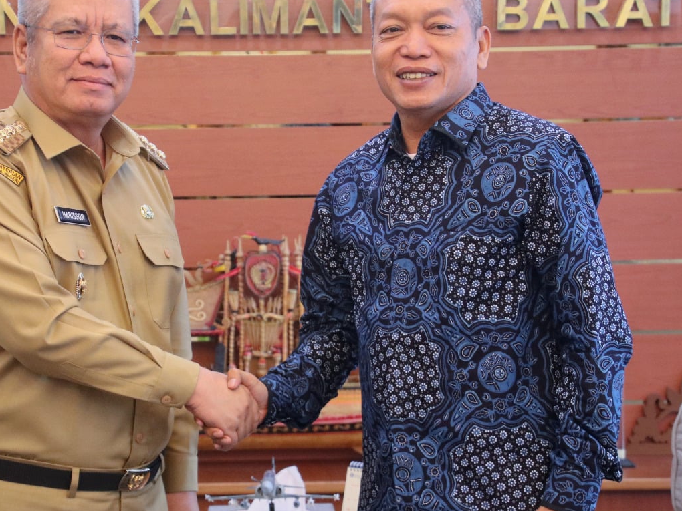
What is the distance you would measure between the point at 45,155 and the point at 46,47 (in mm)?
203

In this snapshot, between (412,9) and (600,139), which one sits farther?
(600,139)

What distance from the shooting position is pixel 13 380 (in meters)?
1.69

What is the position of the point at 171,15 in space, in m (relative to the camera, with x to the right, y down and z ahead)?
(-0.61, -0.87, 3.40)

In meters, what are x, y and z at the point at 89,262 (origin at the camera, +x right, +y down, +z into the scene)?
(-0.47, 0.01, 1.75)

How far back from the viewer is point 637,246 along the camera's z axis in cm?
360

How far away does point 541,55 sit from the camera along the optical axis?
355 cm

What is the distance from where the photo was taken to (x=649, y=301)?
11.8 feet

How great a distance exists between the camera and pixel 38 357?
1.61m

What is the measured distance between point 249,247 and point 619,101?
1461 millimetres

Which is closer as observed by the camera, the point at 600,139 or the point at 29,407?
the point at 29,407

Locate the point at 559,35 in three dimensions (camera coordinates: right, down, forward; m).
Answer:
(0.80, -0.80, 3.55)

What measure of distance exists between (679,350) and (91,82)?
103 inches

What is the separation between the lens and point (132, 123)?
3443 mm

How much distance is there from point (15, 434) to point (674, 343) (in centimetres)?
266

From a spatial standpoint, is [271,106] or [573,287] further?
[271,106]

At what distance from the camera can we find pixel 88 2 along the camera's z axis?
5.77 feet

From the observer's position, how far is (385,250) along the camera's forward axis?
1.71m

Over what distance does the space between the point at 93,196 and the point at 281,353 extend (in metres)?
1.51

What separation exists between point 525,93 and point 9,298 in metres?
2.40

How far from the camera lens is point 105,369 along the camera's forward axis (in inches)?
65.1
